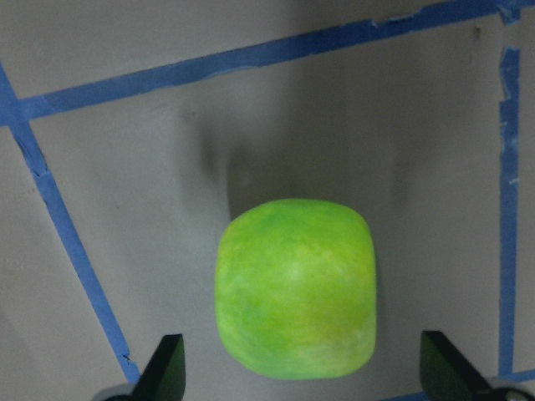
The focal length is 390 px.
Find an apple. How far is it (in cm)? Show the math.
Location: (296, 266)
Opposite edges: (215, 289), (375, 289)
Apparent size = 375 - 215 = 160 px
Physical size ~ 6.7 cm
Depth = focal length * physical size / apparent size = 390 * 6.7 / 160 = 16.3 cm
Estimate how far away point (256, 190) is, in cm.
20.5
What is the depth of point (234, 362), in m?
0.250
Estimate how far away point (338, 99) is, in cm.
18.8
